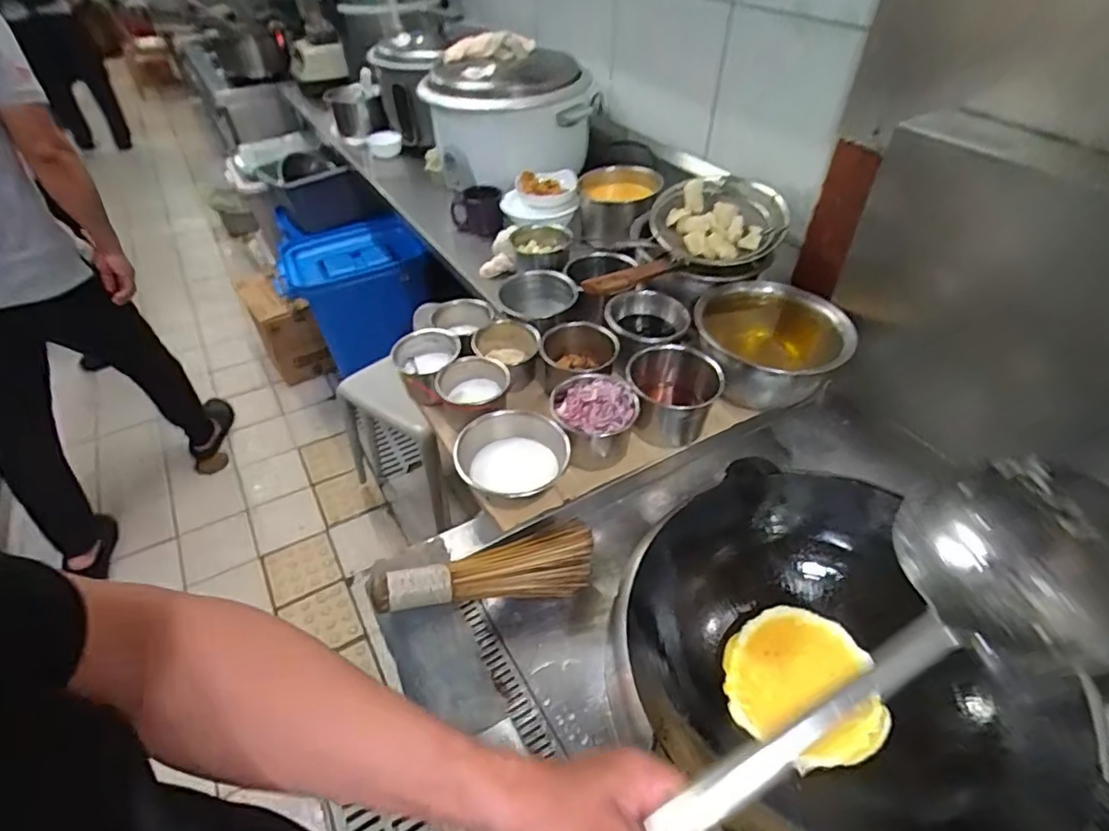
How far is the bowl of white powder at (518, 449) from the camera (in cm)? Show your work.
Opposite edges: (452, 454), (570, 454)
Actual size ≈ 18.3 cm
Size in the image = 570 - 452 = 118 px
Focal length ≈ 570 px
Distance = focal length · actual size / size in the image = 570 · 18.3 / 118 = 88.4 cm
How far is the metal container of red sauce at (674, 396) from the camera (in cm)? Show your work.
Opposite edges: (672, 343), (672, 448)
Actual size ≈ 17.7 cm
Size in the image = 448 - 343 = 105 px
Distance = focal length · actual size / size in the image = 570 · 17.7 / 105 = 96.1 cm
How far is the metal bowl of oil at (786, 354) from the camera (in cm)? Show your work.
Opposite edges: (698, 341), (858, 341)
Actual size ≈ 28.7 cm
Size in the image = 858 - 698 = 160 px
Distance = focal length · actual size / size in the image = 570 · 28.7 / 160 = 102.2 cm
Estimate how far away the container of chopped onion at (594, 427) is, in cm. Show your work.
Opposite edges: (594, 374), (594, 470)
Actual size ≈ 15.7 cm
Size in the image = 470 - 374 = 96 px
Distance = focal length · actual size / size in the image = 570 · 15.7 / 96 = 93.2 cm
